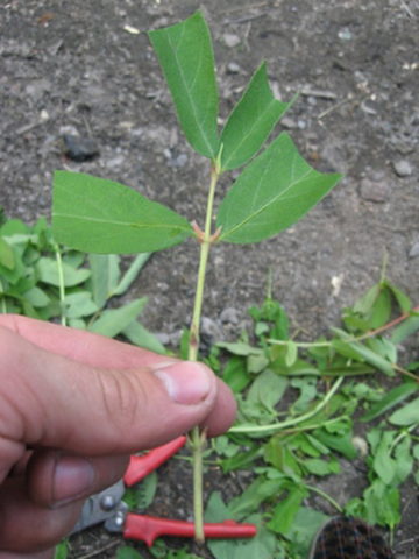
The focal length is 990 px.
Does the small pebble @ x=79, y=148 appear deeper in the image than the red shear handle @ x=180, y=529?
Yes

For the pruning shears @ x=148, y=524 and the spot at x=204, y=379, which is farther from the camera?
The pruning shears @ x=148, y=524

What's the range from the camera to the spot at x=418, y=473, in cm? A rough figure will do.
89cm

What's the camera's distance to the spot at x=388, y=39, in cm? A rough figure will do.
114cm

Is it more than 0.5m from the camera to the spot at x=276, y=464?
Yes

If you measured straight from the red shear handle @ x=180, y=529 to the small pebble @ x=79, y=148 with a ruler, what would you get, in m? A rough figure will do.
0.42m

